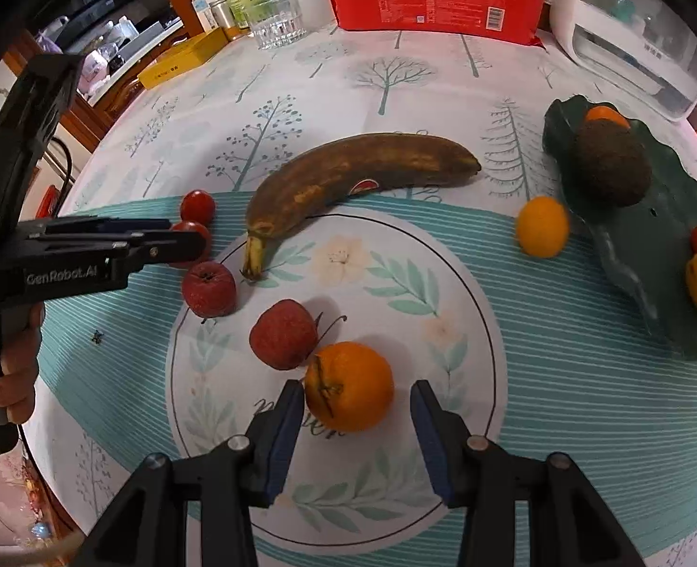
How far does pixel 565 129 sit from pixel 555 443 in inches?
8.26

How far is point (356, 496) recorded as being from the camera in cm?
11.6

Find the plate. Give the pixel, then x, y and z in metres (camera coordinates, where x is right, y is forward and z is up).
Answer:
[456, 288], at (0.057, 0.147, -0.002)

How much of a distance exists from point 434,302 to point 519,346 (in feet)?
0.170

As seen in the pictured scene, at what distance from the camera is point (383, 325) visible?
0.481ft

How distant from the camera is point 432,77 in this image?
0.729 ft

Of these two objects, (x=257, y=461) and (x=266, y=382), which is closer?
(x=257, y=461)

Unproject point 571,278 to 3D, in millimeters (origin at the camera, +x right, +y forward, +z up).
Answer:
(132, 136, 6)

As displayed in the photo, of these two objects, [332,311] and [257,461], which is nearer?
[257,461]

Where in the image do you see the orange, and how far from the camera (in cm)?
(349,386), 10.7 cm

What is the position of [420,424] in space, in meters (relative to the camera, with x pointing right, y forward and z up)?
(0.027, 0.100, -0.053)

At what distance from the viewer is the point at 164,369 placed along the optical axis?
0.160m

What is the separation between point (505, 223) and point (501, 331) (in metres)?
0.067

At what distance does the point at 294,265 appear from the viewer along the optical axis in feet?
0.552

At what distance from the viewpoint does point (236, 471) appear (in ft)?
0.205

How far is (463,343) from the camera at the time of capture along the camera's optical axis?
136 mm

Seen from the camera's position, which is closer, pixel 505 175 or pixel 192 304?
pixel 192 304

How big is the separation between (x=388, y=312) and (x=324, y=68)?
280 millimetres

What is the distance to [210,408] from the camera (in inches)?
5.74
